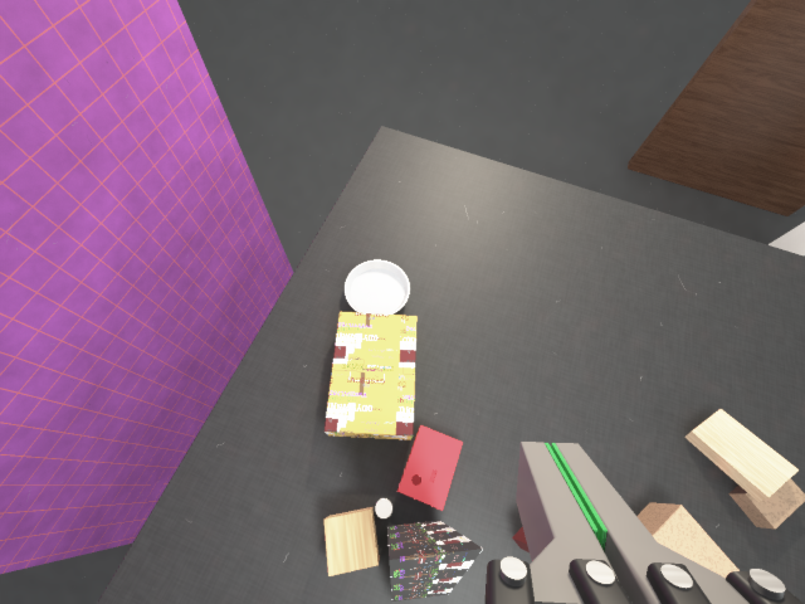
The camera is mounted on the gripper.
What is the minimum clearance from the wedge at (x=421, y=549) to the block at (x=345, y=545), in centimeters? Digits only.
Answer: 1.0
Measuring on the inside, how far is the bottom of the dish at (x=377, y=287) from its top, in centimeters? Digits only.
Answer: 1.1
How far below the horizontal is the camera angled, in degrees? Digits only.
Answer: 64
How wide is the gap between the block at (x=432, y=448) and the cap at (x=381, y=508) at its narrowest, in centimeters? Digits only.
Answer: 1.2
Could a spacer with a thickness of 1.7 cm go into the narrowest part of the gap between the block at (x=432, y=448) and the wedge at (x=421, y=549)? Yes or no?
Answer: No.
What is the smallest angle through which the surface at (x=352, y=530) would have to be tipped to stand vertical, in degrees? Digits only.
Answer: 90
